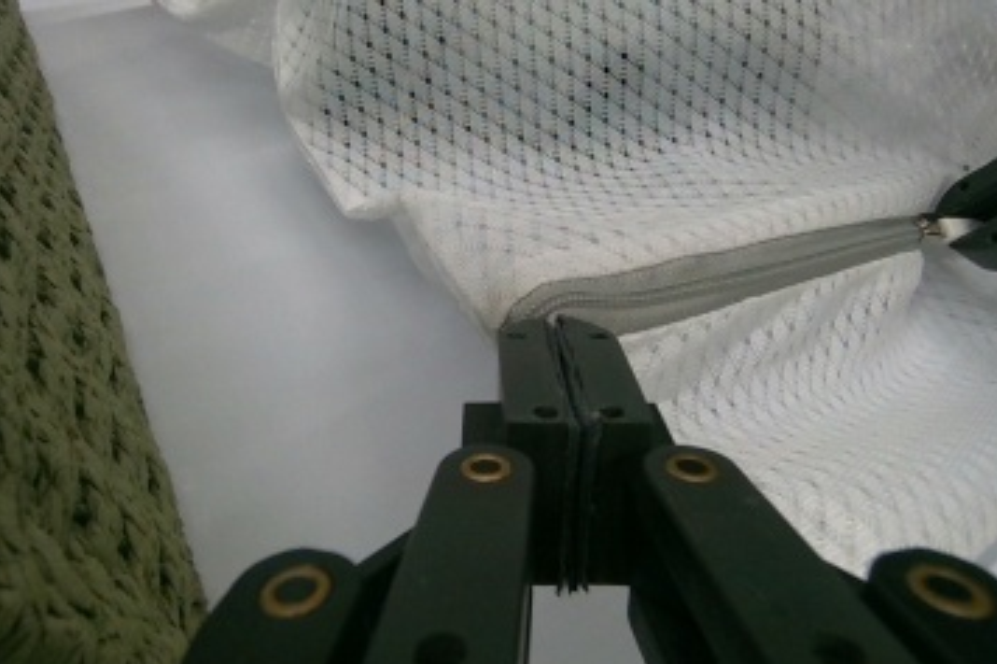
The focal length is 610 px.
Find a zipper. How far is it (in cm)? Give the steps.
Pixel: (648, 298)
Endpoints: (717, 252), (727, 305)
Apparent size = √((727 − 717)² + (305 − 252)²) = 54 px
Physical size ≈ 1.5 cm
Distance = focal length × physical size / apparent size = 610 × 1.5 / 54 = 16.9 cm
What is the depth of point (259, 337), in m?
0.184
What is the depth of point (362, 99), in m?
0.202
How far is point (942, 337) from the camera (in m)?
0.192
